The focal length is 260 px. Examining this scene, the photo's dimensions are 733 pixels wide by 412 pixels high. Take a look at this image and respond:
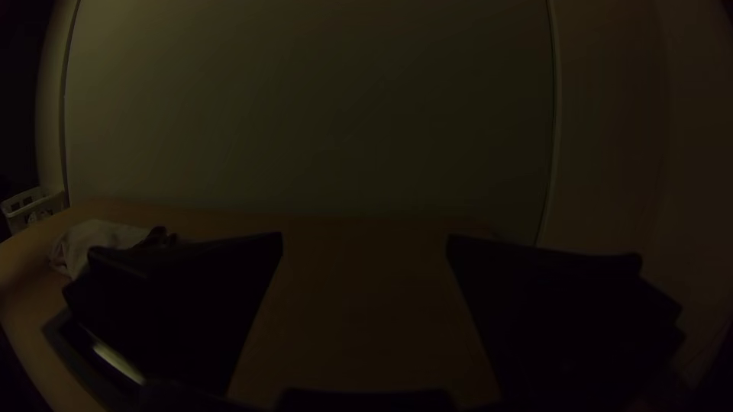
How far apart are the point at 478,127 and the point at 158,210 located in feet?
2.705

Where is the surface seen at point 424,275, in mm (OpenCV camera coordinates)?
(83, 143, 343)

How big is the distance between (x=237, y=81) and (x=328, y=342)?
1.818 ft

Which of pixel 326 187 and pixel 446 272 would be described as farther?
pixel 326 187

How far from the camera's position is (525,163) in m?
0.589

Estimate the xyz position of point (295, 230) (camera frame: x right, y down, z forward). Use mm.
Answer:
(-133, 109, 487)

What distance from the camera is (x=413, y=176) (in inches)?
23.10

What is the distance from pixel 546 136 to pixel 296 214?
26.48 inches

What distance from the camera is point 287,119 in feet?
1.809

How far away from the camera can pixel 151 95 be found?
0.520 metres

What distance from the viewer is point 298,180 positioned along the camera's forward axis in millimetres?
581

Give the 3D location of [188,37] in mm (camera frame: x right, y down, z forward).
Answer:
(-456, -352, 494)

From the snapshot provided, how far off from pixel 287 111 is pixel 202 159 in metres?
0.256

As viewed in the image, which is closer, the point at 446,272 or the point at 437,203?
the point at 446,272

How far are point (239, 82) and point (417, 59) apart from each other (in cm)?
40.5

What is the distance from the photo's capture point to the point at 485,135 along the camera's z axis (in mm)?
571

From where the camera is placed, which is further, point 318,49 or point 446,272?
point 318,49

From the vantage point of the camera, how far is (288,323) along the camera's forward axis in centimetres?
24.4

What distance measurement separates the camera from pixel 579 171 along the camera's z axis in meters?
0.521

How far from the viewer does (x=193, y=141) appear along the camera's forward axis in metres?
0.553

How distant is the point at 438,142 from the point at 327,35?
345 millimetres
